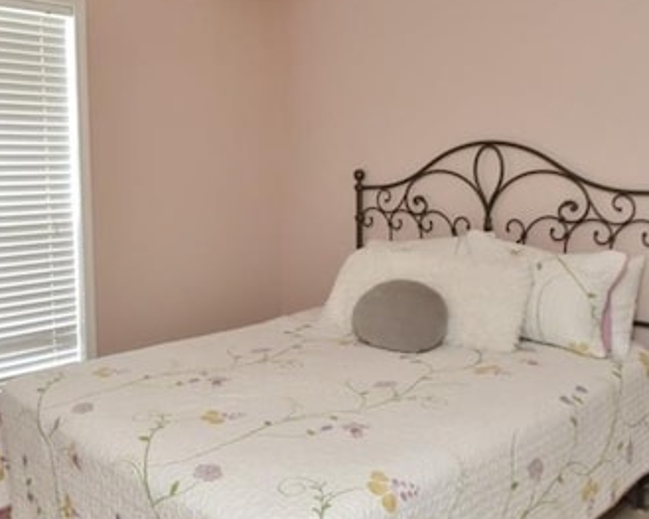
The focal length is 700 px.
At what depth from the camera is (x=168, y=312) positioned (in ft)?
12.3

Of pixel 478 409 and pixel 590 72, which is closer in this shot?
pixel 478 409

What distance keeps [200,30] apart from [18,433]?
2354 millimetres

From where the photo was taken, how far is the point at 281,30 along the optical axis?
4155mm

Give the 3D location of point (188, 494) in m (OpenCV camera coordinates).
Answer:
(-0.33, 0.55, 1.69)

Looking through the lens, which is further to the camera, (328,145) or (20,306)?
(328,145)

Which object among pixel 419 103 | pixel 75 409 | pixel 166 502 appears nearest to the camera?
pixel 166 502

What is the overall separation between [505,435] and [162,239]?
2.19 m

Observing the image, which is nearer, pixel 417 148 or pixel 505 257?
pixel 505 257

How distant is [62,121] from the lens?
3170mm

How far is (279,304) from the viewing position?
4373 millimetres

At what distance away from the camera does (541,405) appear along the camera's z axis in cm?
225

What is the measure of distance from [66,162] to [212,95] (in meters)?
0.97

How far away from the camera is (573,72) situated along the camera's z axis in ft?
9.99

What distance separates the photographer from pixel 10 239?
305cm

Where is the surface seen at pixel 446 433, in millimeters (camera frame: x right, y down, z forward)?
(322, 460, 1974)

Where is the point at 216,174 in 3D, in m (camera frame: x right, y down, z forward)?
(-0.62, -0.49, 3.89)

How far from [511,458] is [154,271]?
86.3 inches

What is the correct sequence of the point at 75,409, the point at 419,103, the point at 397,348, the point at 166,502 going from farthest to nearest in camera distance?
1. the point at 419,103
2. the point at 397,348
3. the point at 75,409
4. the point at 166,502

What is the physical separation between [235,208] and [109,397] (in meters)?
1.98

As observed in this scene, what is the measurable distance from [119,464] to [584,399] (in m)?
1.48

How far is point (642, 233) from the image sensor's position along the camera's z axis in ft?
9.77

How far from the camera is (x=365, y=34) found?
3.75 m
